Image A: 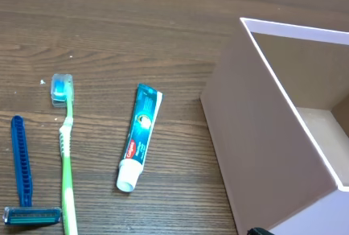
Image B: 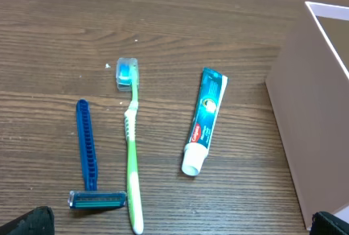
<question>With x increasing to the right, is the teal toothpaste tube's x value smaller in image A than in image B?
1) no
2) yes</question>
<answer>2</answer>
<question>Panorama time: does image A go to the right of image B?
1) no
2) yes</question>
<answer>2</answer>
